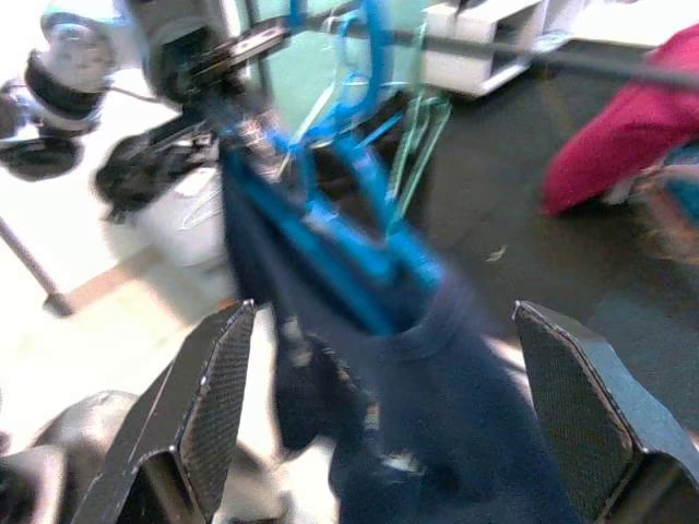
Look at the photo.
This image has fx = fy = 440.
1. Is the spot at pixel (47, 282) at a shallower depth than the spot at pixel (132, 490)? Reply YES or NO.
NO
2. If I'm looking through this camera, how far away is the spot at pixel (113, 451)? No need to be exact.
7 cm
3. Can you tell how far the spot at pixel (184, 349) is from the camera? No need to be exact.
9 cm
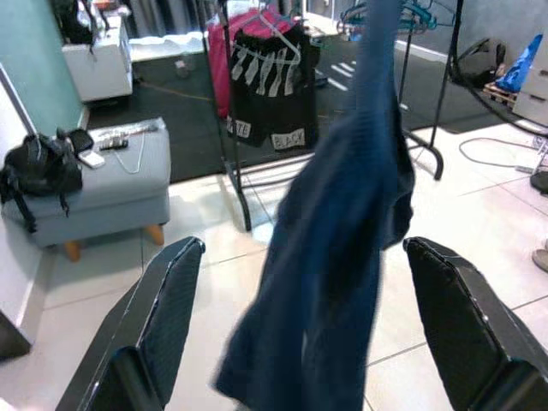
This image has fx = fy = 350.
4. Is the spot at pixel (176, 306) at a shallower depth than the spot at pixel (52, 164)? Reply YES or NO.
YES
5. If I'm looking through this camera, how far away is the spot at pixel (11, 224)? No need to be exact.
108 cm
6. Can you tell how far the spot at pixel (103, 360) is from the camera? No need to be exact.
7 cm
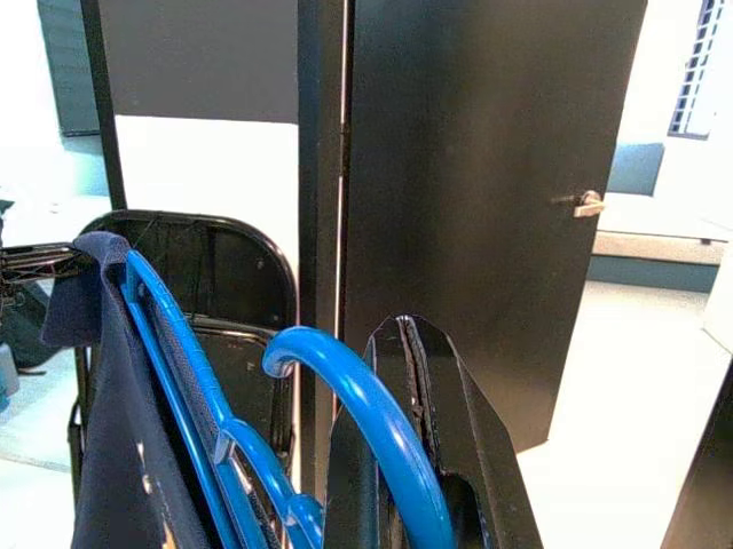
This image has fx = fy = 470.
7. Is the spot at pixel (270, 196) at a shallower depth than the spot at pixel (425, 334)? Reply YES or NO.
NO
8. If I'm looking through this camera, how far away is the spot at pixel (115, 52)? No need to be exact.
82 cm
9. Can you tell how far the spot at pixel (332, 199) is from the camera? No need to be exact.
82 cm
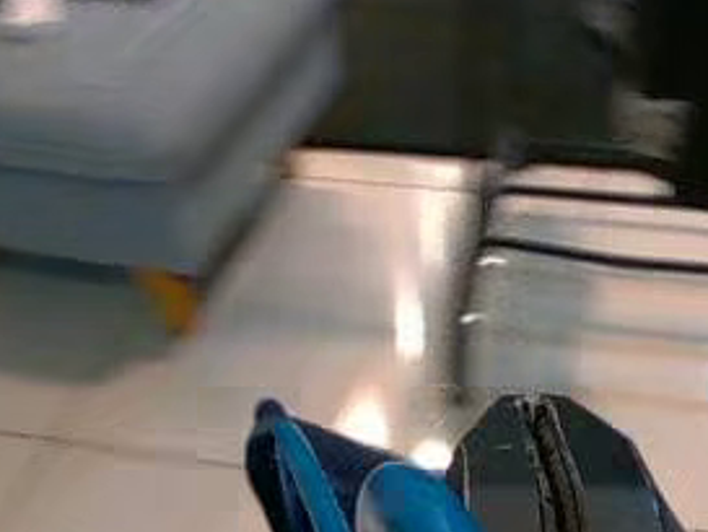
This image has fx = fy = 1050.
10. If I'm looking through this camera, how far away is the spot at pixel (647, 97)? No need to be exact.
90 cm
11. Can you tell how far the spot at pixel (566, 504) is from the camera? No need to be exact.
8 cm
